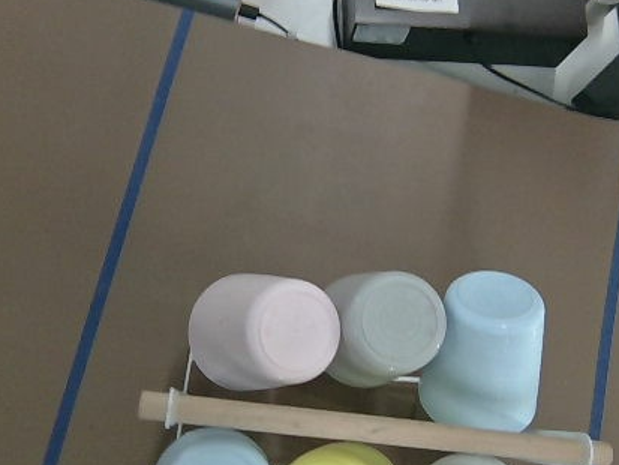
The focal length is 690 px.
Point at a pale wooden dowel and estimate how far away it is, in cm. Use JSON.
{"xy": [561, 449], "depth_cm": 36.7}
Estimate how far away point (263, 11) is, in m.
0.69
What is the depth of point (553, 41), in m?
0.66
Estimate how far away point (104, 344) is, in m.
0.52
